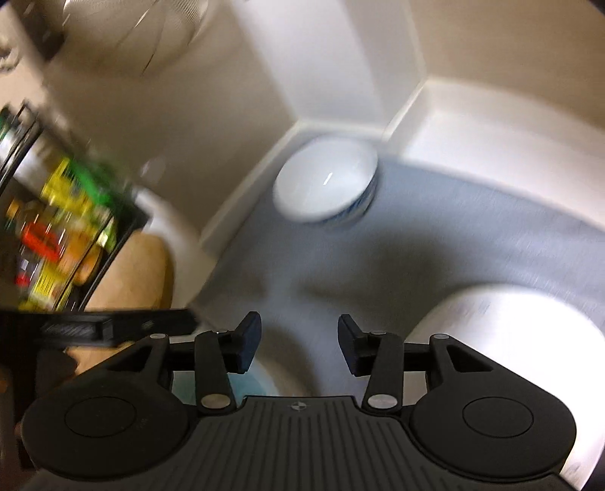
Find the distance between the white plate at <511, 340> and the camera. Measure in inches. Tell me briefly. In this image, the depth of the white plate at <511, 340> is roughly 6.9 inches.
